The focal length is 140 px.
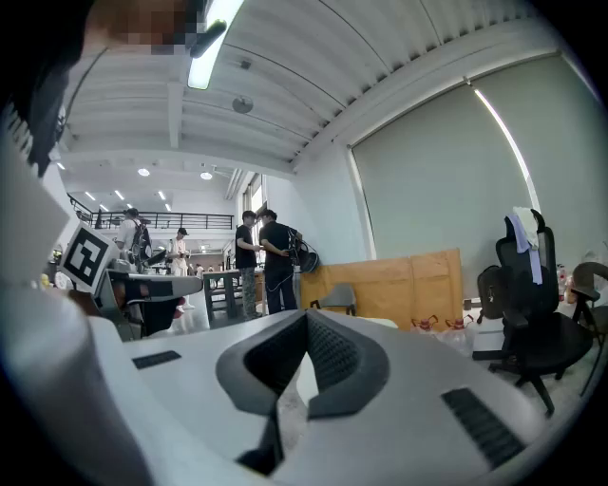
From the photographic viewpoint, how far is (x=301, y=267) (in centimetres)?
213.8

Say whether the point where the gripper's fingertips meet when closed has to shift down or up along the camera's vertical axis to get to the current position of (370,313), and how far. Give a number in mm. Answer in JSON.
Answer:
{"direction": "down", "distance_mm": 735}

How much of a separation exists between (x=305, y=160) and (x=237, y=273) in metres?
2.25

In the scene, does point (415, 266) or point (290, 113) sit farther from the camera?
point (290, 113)

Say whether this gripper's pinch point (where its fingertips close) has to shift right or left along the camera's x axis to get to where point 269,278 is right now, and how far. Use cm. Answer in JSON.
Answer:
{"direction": "left", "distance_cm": 46.8}

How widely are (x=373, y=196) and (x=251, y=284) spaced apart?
1890mm

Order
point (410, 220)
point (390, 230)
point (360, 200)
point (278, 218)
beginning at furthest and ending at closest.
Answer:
point (278, 218) → point (360, 200) → point (390, 230) → point (410, 220)

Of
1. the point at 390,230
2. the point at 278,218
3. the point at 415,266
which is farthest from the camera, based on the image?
the point at 278,218

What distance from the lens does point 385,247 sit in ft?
4.92

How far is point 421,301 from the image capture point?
3.165 feet

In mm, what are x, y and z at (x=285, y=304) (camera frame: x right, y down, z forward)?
(-270, 891, 1842)

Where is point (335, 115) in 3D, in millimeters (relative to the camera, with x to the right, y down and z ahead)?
(420, -1708, 1598)

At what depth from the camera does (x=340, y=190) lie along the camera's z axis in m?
1.78

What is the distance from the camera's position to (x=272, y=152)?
2.23 meters

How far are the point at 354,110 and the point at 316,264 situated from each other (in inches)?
84.25

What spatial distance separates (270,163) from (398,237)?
225.7cm

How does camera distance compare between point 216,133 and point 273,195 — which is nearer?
point 216,133

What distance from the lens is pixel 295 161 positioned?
2.42 meters

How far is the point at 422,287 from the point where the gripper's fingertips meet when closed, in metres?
1.36

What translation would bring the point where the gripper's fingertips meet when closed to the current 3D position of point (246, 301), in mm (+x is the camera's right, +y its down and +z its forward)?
(-760, 764, 1602)

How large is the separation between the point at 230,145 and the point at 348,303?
2738 millimetres

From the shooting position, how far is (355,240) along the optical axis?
158.7cm

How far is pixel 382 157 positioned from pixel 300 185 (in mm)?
1421

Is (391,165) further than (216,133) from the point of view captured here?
No

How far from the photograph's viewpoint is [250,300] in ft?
5.66

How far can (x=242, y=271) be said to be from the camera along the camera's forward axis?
5.705 ft

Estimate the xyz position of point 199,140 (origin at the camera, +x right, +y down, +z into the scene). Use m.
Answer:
(-1.548, -1.455, 1.576)
